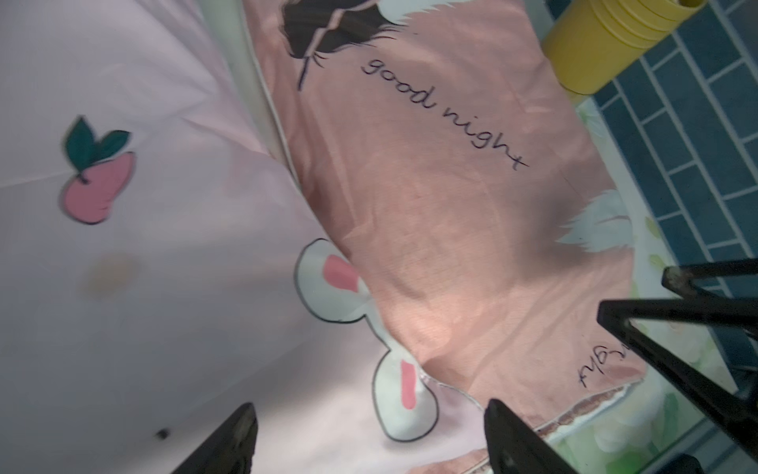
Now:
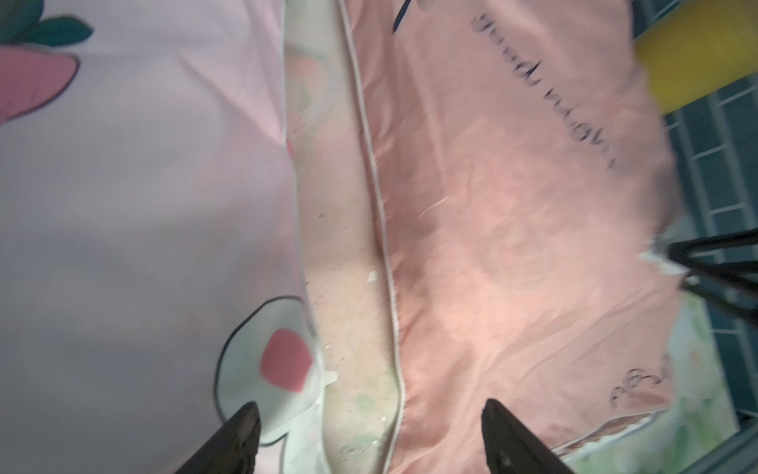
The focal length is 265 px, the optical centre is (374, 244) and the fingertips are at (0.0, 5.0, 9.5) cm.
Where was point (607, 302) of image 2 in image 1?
[534, 291]
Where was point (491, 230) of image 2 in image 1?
[399, 248]
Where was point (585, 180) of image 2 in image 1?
[487, 184]
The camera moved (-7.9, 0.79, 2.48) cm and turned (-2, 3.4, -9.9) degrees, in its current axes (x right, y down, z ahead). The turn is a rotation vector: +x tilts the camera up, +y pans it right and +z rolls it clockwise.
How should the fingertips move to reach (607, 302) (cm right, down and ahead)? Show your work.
In image 1: (534, 291)
Lens distortion: small
Corrected for the turn = (534, 291) rotated by (2, -3.4, 9.9) degrees = (503, 305)
Parallax in x = 503 - 607 = -104 px
Pixels from centre = 503 - 374 = 129 px
Depth = (focal length * move right - pixels from centre * move ahead) / parallax = (265 * (-7.9) - 129 * 2.48) / (-104) = (-2093.5 - 319.92) / (-104) = -2413.42 / (-104) = 23.2 cm
Right of the camera ≈ 20.5 cm
Down from the camera ≈ 4.7 cm
Offset = (right, down, depth) - fingertips = (20.5, 4.7, 23.2) - (0.0, 5.0, 9.5) = (20.5, -0.3, 13.7) cm
Is that point where the fingertips would close? no
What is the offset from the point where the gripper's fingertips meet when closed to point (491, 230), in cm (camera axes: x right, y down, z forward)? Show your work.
In image 1: (399, 248)
Lens distortion: small
Corrected for the turn = (399, 248) rotated by (2, -3.4, 9.9) degrees = (383, 242)
Parallax in x = 383 - 491 = -108 px
Pixels from centre = 383 - 374 = 9 px
Depth = (focal length * move right - pixels from centre * move ahead) / parallax = (265 * (-7.9) - 9 * 2.48) / (-108) = (-2093.5 - 22.32) / (-108) = -2115.82 / (-108) = 19.6 cm
Right of the camera = (x - centre x) * depth / focal length = (491 - 374) * 19.6 / 265 = 8.7 cm
Down from the camera = (y - centre y) * depth / focal length = (230 - 244) * 19.6 / 265 = -1.0 cm
Offset = (right, down, depth) - fingertips = (8.7, -1.0, 19.6) - (0.0, 5.0, 9.5) = (8.7, -6.0, 10.1) cm
Is that point where the fingertips would close? no
